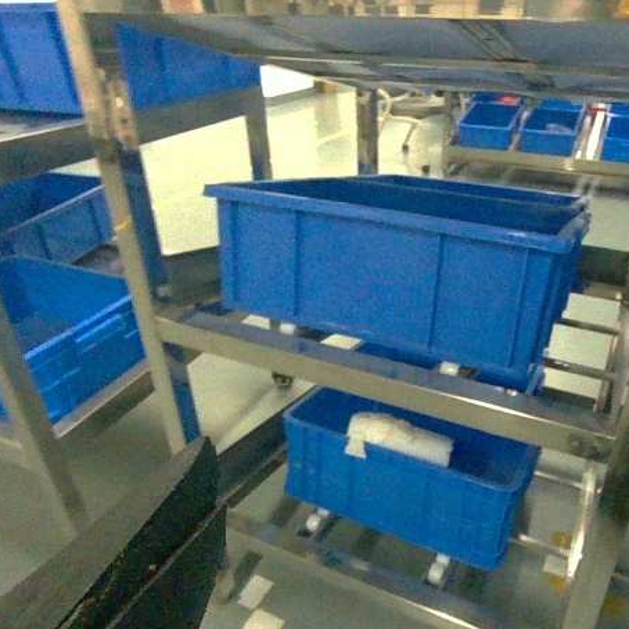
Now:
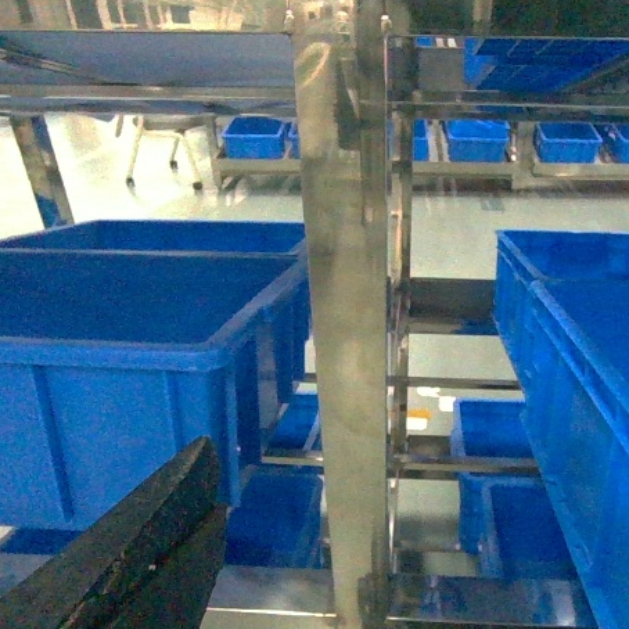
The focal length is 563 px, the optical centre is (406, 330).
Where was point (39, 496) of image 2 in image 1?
[413, 327]
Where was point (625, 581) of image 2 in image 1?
out of view
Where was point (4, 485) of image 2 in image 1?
[393, 316]
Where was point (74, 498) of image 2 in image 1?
[434, 332]
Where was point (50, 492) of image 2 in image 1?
[421, 325]
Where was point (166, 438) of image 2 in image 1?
[511, 299]
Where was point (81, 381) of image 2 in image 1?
[466, 250]
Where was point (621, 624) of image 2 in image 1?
out of view
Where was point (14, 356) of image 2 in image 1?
[433, 226]
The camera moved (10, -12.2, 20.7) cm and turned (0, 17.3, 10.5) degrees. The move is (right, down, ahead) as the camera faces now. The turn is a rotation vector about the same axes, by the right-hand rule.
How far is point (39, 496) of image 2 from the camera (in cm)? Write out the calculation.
In image 1: (413, 327)
Lens distortion: small
Corrected for the turn = (413, 327) rotated by (0, -17.3, -10.5) degrees = (239, 342)
Parallax in x = 239 - 39 = 200 px
Pixels from centre = 239 - 406 = -167 px
Depth = (focal length * move right - pixels from centre * move ahead) / parallax = (563 * 10 - (-167) * 20.7) / 200 = (5630 - (-3456.9)) / 200 = 9086.9 / 200 = 45.4 cm
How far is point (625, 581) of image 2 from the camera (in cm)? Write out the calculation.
In image 1: out of view, so can't triangulate
Depth: about 35.1 cm
